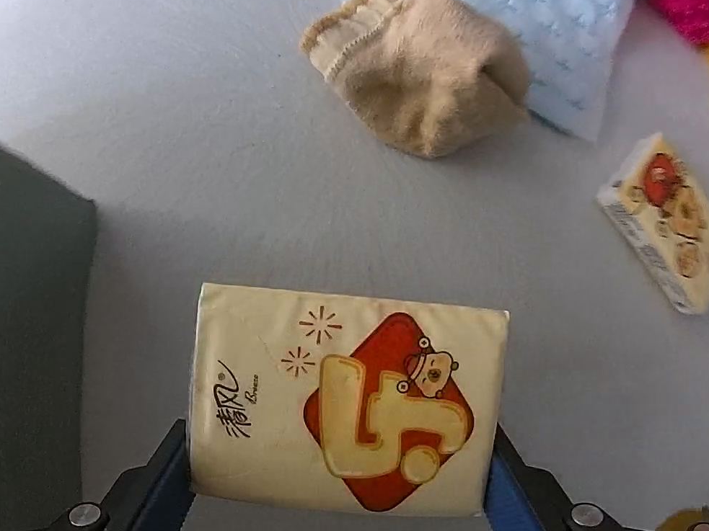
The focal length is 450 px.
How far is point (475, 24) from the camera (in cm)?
13.2
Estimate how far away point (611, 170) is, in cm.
18.5
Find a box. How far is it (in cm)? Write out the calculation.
Location: (341, 403)
Endpoints: (335, 510), (354, 296)
Span in pixels = √((354 − 335)² + (510 − 296)²) = 215 px
Physical span ≈ 4.9 cm
Distance = focal length × physical span / span in pixels = 450 × 4.9 / 215 = 10.3 cm
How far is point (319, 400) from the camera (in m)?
0.095
